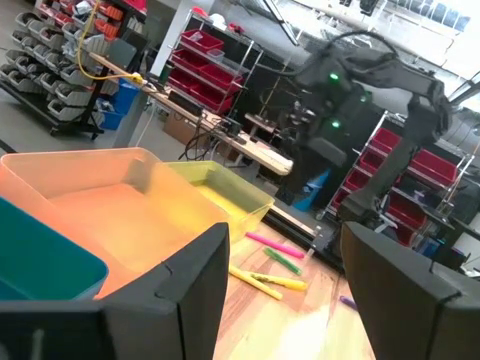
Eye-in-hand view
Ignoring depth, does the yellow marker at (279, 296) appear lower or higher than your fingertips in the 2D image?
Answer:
Lower
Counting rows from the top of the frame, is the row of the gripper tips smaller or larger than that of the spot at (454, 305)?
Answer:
Smaller
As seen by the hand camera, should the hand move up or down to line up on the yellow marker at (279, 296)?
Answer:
down
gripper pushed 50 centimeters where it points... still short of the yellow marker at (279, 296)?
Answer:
No
